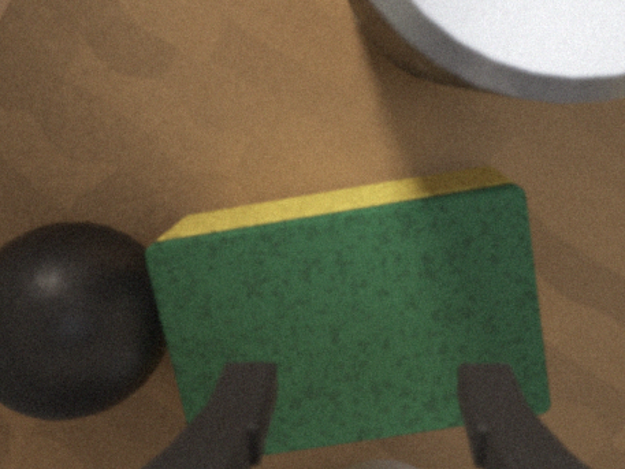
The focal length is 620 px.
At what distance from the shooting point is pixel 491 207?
161 mm

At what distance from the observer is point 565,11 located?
81 mm

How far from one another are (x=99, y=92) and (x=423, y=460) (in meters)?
0.17

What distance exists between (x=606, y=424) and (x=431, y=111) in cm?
12.6

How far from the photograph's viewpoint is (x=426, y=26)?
84 millimetres

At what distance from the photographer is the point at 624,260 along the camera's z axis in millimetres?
200

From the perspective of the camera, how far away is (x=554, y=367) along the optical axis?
0.21 m

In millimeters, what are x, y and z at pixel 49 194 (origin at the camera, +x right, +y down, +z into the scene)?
(-86, -13, 210)

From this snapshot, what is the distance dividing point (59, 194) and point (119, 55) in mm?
50

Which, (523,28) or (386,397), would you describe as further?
(386,397)

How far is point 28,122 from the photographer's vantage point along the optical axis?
204 millimetres

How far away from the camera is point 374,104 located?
194 mm

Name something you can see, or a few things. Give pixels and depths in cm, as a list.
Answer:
- sponge (356, 302): 17.1 cm
- ball (63, 322): 16.2 cm

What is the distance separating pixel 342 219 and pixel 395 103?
0.164 feet

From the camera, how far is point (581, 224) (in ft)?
0.65

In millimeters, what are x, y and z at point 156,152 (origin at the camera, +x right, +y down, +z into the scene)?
(-50, -27, 203)

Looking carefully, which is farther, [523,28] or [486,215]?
[486,215]
